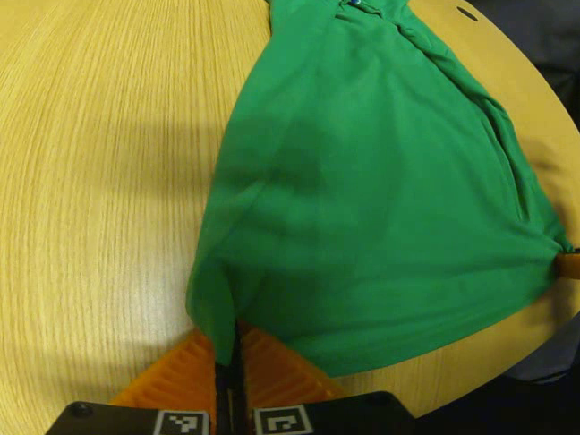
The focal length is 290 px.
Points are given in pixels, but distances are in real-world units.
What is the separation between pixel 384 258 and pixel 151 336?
136 mm

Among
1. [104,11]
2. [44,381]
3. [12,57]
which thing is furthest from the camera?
[104,11]

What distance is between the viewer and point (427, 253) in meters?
0.181

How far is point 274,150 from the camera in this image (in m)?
0.159

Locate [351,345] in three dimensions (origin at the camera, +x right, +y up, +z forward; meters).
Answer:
(0.039, -0.082, 0.148)

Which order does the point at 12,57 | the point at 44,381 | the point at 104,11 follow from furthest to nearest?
the point at 104,11 > the point at 12,57 > the point at 44,381

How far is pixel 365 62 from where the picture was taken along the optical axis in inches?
8.31

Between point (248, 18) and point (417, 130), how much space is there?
0.180 meters

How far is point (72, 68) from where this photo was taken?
12.8 cm

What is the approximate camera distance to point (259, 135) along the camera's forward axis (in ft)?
0.524

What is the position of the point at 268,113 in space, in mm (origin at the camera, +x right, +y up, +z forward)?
(-11, 73, 166)

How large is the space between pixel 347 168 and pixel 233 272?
0.317 ft

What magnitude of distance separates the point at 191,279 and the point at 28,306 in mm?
90

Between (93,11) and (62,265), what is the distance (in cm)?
24.6

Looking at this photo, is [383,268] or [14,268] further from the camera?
[383,268]

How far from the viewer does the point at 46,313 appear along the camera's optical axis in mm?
96

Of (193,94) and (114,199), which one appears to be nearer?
(114,199)

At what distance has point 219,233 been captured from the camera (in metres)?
0.138

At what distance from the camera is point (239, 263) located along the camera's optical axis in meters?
0.138

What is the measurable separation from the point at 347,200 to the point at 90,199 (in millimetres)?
142

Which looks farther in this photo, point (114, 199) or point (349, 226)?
point (349, 226)

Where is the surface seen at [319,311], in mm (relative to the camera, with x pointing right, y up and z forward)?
(19, -57, 148)

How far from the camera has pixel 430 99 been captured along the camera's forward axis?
8.85 inches
